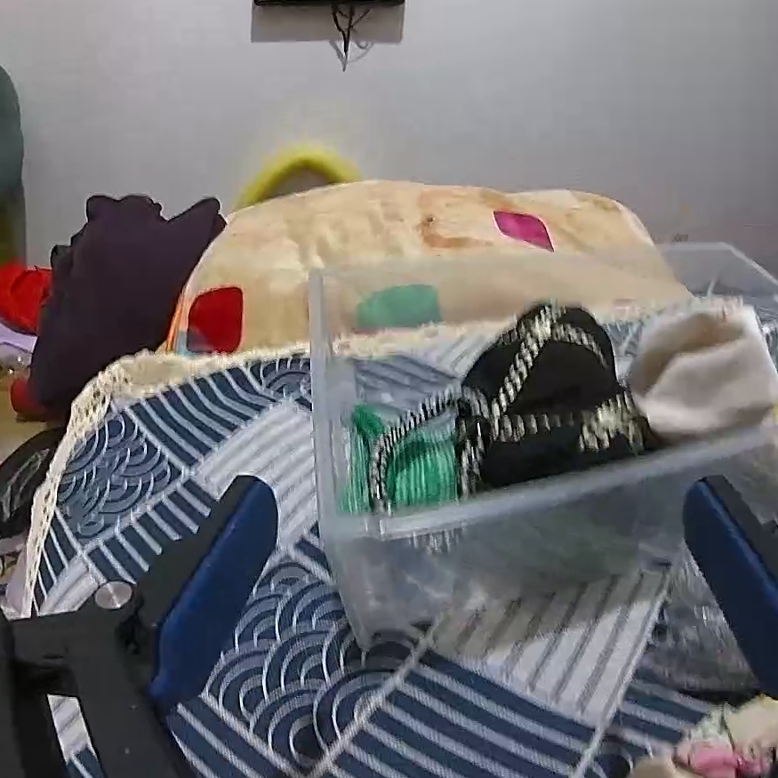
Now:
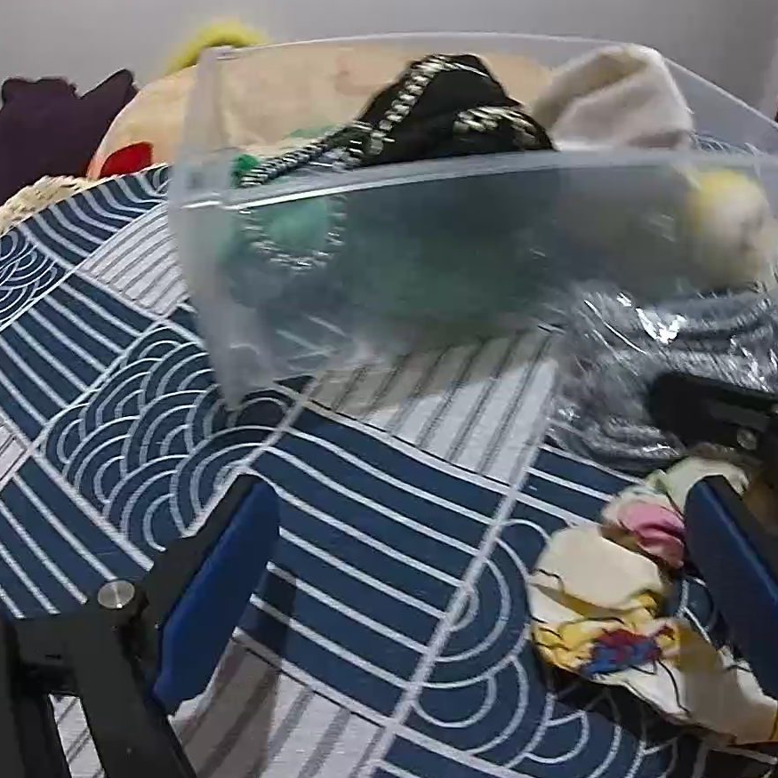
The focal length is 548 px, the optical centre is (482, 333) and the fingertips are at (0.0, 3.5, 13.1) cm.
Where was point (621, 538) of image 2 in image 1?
[688, 770]
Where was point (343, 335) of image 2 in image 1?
[461, 580]
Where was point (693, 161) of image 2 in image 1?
out of view
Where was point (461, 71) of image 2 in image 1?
[571, 344]
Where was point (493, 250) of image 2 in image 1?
[600, 529]
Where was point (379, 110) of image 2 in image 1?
[492, 374]
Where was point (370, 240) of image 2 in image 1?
[490, 528]
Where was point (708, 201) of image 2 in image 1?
out of view
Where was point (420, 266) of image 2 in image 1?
[533, 539]
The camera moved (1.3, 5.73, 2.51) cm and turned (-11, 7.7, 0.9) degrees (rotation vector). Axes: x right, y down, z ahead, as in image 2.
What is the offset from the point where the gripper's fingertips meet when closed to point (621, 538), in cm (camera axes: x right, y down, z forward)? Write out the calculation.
In image 1: (688, 770)
Lens distortion: too large to triangulate
Depth ≈ 12.5 cm
Right of the camera ≈ 3.4 cm
Down from the camera ≈ 5.0 cm
From the fingertips = (right, down, depth) - fingertips = (3.4, 5.0, 12.5) - (0.0, 3.5, 13.1) = (3.4, 1.5, -0.6) cm
Between the fingers? maybe
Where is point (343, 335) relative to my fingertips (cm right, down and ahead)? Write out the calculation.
In image 1: (461, 580)
Lens distortion: too large to triangulate
Depth ≈ 16.6 cm
Right of the camera = (x - centre x) * depth / focal length = (343 - 482) * 16.6 / 548 = -4.2 cm
Down from the camera = (y - centre y) * depth / focal length = (335 - 333) * 16.6 / 548 = 0.1 cm
From the fingertips = (right, down, depth) - fingertips = (-4.2, 0.1, 16.6) - (0.0, 3.5, 13.1) = (-4.2, -3.4, 3.5) cm
Between the fingers? no
